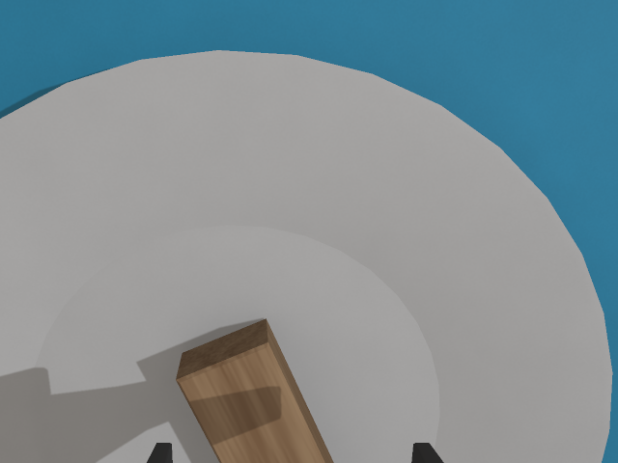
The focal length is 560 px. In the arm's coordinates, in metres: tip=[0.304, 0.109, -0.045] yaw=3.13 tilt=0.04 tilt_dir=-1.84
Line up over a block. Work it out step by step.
Block: at (249, 400)
Where the gripper would land: (282, 377)
Offset right in the image ≈ -0.011 m
Offset up in the image ≈ -0.008 m
Image right, in the arm's axes = (cos(yaw), sin(yaw)) = (cos(3.13), sin(3.13)) = (-1.000, 0.012)
Image up, in the arm's axes = (-sin(yaw), cos(yaw)) = (-0.012, -1.000)
Move = offset right × image right + offset up × image up = -0.011 × (-1.000, 0.012) + (-0.008) × (-0.012, -1.000) = (0.011, 0.008) m
New position = tip + move = (0.304, 0.109) + (0.011, 0.008) = (0.315, 0.117) m
Distance to move = √(0.011² + 0.008²) = 0.014 m
Already lined up (within 0.02 m)? 0.014 < 0.02, so yes
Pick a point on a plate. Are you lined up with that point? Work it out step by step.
Plate: at (217, 240)
Where the gripper would land: (282, 377)
Offset right in the image ≈ -0.021 m
Offset up in the image ≈ 0.041 m
Image right, in the arm's axes = (cos(yaw), sin(yaw)) = (cos(3.13), sin(3.13)) = (-1.000, 0.012)
Image up, in the arm's axes = (-sin(yaw), cos(yaw)) = (-0.012, -1.000)
Move = offset right × image right + offset up × image up = -0.021 × (-1.000, 0.012) + 0.041 × (-0.012, -1.000) = (0.021, -0.041) m
New position = tip + move = (0.304, 0.109) + (0.021, -0.041) = (0.325, 0.068) m
Distance to move = √(0.021² + (-0.041)²) = 0.046 m
Lined up (within 0.02 m)? 0.046 ≥ 0.02, so no
